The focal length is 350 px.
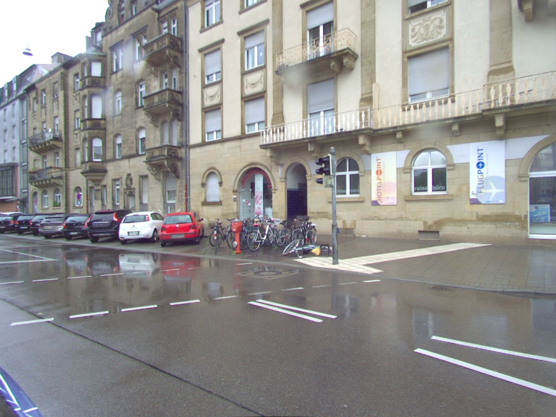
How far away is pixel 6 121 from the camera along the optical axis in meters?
47.7

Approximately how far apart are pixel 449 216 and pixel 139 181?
869 inches

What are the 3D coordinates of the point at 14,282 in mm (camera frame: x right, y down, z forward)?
(-5959, 1625, 7818)

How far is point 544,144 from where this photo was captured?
1156 centimetres

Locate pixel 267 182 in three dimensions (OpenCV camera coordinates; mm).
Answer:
(-720, -1675, 22747)

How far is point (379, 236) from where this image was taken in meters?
15.0

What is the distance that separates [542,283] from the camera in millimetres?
11799

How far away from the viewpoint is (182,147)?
2340 centimetres

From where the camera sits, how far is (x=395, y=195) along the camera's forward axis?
47.8ft

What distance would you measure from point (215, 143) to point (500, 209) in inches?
602

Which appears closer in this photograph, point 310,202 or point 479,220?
point 479,220

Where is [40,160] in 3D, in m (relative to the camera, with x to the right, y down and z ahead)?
(-26.29, -5.14, 38.28)

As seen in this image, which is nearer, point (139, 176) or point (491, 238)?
point (491, 238)

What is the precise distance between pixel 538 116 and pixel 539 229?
372cm

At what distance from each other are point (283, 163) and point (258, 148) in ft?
6.62

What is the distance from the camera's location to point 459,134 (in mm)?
13058

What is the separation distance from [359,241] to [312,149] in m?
4.65

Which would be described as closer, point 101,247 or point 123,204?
point 101,247

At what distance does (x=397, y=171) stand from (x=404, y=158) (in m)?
0.58

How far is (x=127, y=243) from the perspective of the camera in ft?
56.7

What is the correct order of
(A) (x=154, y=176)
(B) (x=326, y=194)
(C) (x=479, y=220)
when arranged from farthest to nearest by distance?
1. (A) (x=154, y=176)
2. (B) (x=326, y=194)
3. (C) (x=479, y=220)

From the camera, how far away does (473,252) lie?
12.8 m

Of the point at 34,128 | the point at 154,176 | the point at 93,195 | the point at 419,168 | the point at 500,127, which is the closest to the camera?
the point at 500,127
